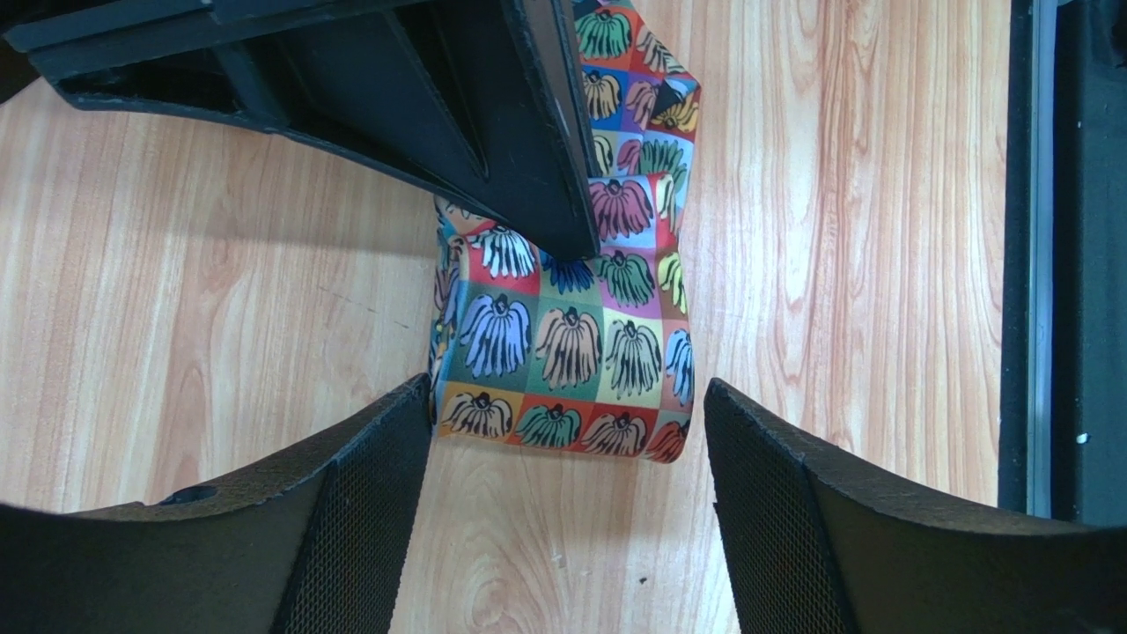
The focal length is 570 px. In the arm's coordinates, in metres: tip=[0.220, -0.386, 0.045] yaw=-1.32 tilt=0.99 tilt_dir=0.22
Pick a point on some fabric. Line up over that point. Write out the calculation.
Fabric: pixel (561, 342)
Going straight down, the gripper lands at: (568, 395)
Gap right in the picture ≈ -0.002 m
Gap up in the picture ≈ 0.014 m
Picture right, in the arm's axes = (cos(yaw), sin(yaw)) = (cos(-1.32), sin(-1.32)) = (0.248, -0.969)
Picture up, in the arm's axes = (-sin(yaw), cos(yaw)) = (0.969, 0.248)
Move = gap right × picture right + gap up × picture up = -0.002 × (0.248, -0.969) + 0.014 × (0.969, 0.248) = (0.013, 0.005) m
New position = tip + move = (0.220, -0.386) + (0.013, 0.005) = (0.233, -0.381) m
Length of the move = √(0.013² + 0.005²) = 0.014 m
Lined up to begin with (within 0.02 m)? 0.014 < 0.02, so yes
